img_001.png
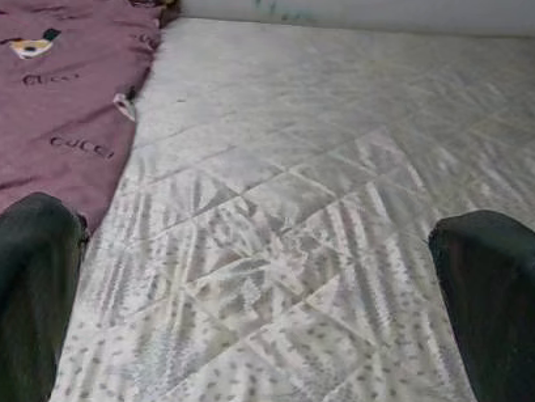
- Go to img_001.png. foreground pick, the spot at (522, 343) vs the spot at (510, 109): The spot at (522, 343).
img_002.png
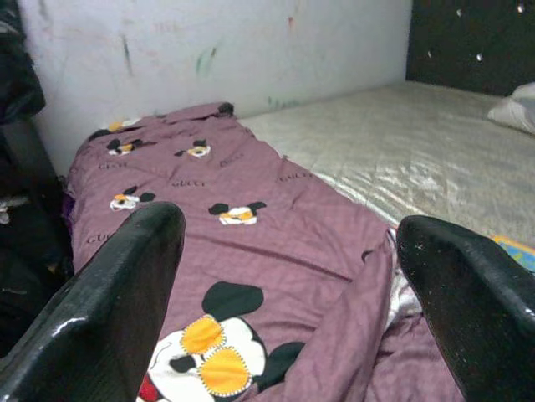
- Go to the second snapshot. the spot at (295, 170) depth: 101 centimetres.
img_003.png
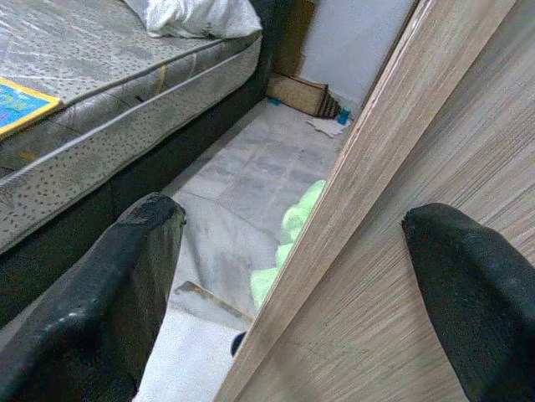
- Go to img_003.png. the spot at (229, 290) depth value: 91 centimetres.
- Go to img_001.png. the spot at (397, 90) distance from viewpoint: 111 centimetres.
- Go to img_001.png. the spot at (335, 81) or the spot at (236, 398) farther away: The spot at (335, 81).
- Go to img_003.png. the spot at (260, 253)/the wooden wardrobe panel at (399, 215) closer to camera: The wooden wardrobe panel at (399, 215).
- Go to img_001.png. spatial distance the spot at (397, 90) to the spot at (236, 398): 80 centimetres.
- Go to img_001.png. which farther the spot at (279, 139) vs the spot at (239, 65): The spot at (239, 65).
